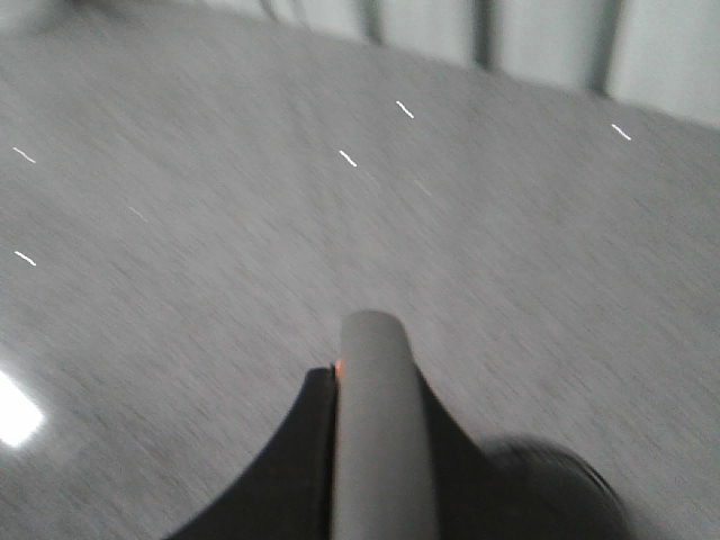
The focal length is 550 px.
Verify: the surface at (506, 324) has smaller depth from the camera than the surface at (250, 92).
Yes.
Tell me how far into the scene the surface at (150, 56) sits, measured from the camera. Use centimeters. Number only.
76.7
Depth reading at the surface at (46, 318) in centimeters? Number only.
50.8
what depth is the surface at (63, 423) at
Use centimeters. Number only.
43.4
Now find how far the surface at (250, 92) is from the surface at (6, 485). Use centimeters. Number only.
47.1
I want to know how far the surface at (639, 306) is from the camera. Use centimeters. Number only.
41.8
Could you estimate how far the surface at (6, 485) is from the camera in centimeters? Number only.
40.6
